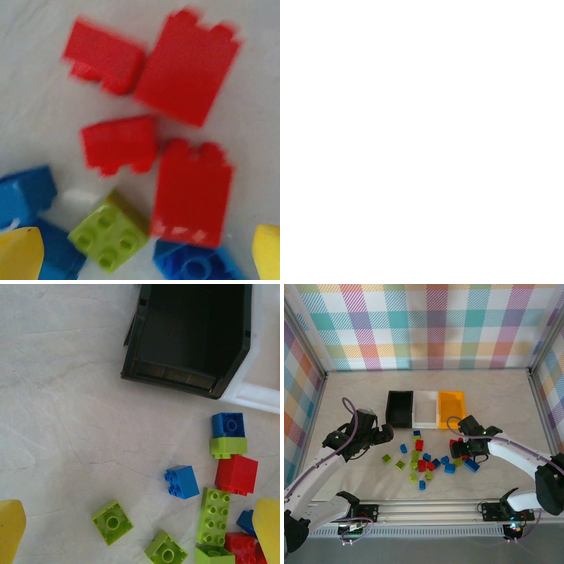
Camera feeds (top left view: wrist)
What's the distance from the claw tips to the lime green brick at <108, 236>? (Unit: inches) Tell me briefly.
Something like 1.8 inches.
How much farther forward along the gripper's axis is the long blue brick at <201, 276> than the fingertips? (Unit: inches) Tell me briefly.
0.7 inches ahead.
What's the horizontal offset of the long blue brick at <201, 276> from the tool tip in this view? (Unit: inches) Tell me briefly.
Just about 1.1 inches to the right.
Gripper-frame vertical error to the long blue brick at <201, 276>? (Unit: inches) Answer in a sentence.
Go 1.7 inches down.
